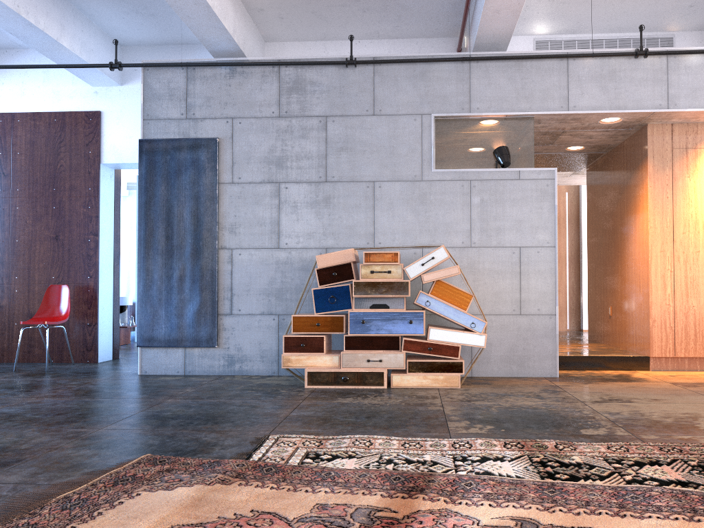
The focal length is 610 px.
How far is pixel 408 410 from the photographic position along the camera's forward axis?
14.7 ft

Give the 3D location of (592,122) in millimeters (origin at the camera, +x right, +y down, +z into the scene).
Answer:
(2336, -1686, 6640)

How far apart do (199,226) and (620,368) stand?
4.82 meters

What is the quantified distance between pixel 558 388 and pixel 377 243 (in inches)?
90.5

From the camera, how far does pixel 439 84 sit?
6351mm

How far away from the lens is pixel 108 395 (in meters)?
5.13

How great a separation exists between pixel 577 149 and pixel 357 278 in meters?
3.78

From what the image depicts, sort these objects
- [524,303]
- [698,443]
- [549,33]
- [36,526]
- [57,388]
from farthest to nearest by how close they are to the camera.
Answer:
[549,33], [524,303], [57,388], [698,443], [36,526]

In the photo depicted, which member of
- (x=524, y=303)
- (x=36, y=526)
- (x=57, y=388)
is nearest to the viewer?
(x=36, y=526)

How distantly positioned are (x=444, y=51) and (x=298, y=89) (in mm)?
2065

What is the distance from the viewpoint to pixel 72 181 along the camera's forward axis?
300 inches

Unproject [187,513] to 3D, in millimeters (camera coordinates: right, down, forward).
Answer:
(-719, 893, 2298)

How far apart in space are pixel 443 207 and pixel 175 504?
177 inches

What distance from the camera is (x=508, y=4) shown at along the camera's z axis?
5.51 meters

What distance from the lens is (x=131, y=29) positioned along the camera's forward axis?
23.5 feet

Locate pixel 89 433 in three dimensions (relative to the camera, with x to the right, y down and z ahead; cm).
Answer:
(-178, 96, 374)

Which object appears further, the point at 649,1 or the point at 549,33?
the point at 549,33

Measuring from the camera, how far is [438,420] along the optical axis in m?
4.11

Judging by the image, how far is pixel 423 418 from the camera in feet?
13.7

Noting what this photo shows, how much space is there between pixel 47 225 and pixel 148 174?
211 centimetres

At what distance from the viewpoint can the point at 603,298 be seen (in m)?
8.23

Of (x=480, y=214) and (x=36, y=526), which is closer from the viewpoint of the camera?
(x=36, y=526)

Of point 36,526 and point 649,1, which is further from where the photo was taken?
point 649,1
